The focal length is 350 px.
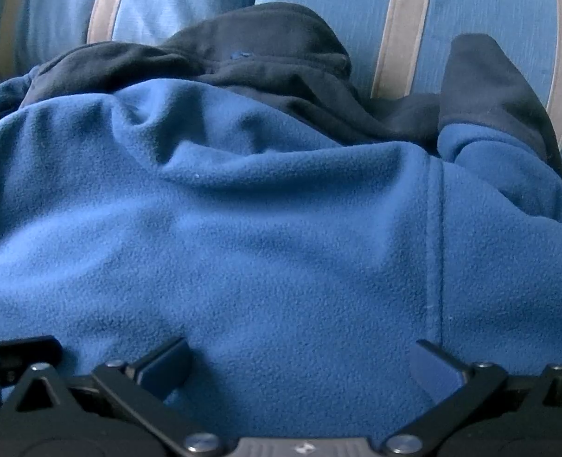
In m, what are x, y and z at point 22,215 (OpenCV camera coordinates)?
(-0.163, -0.013, 0.172)

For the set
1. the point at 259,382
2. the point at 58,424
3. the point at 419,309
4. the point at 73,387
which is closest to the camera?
the point at 58,424

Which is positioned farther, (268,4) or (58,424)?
(268,4)

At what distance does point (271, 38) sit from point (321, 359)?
24.7 centimetres

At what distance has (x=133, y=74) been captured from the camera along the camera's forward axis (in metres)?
0.234

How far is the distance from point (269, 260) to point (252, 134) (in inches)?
3.67

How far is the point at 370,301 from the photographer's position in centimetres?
15.2

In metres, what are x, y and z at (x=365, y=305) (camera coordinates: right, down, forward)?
(0.039, 0.035, 0.151)

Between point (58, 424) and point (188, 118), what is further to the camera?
point (188, 118)

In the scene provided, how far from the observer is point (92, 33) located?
0.348m

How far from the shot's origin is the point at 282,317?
14.7 cm

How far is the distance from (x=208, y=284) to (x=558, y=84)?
445 mm

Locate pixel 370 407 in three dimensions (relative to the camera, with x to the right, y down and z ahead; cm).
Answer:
(3.4, 6.9, 11.8)

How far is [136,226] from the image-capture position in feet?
0.570

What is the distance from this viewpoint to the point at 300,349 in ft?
0.454

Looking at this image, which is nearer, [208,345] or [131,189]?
[208,345]

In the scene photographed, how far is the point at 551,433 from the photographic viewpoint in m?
0.042

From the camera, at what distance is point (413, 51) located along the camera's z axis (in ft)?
1.094

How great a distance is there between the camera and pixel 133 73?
0.234 m

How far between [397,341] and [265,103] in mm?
188

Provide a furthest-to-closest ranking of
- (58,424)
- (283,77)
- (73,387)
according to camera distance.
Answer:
1. (283,77)
2. (73,387)
3. (58,424)

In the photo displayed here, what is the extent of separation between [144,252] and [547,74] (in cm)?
45.3
